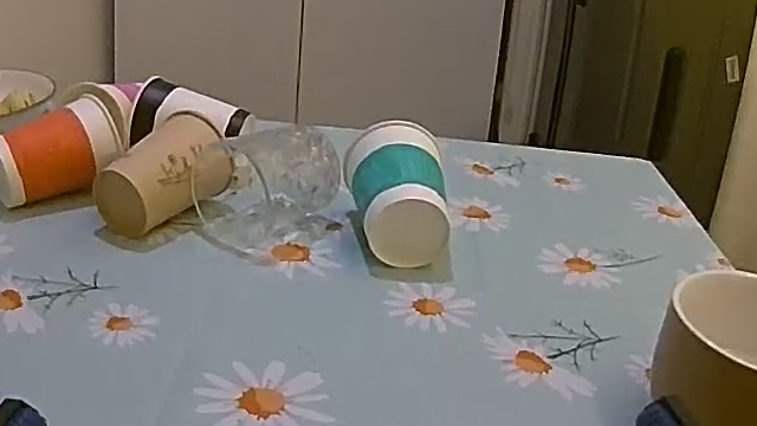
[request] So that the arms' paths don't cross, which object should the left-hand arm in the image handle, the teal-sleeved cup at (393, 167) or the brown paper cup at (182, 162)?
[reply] The brown paper cup.
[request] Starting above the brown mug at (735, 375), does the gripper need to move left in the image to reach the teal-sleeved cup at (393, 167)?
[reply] Yes.
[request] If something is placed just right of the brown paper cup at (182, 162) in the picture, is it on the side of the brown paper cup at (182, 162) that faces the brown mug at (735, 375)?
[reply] Yes.
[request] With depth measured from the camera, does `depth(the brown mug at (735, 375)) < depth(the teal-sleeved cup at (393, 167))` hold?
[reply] Yes.
